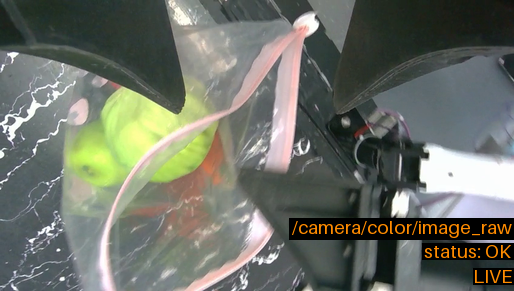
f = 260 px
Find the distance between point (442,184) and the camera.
37.8 centimetres

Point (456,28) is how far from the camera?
5.7 centimetres

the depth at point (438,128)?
59.4 centimetres

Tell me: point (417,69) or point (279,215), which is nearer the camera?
Point (417,69)

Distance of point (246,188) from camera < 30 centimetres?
Yep

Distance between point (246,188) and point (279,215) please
2.8 centimetres

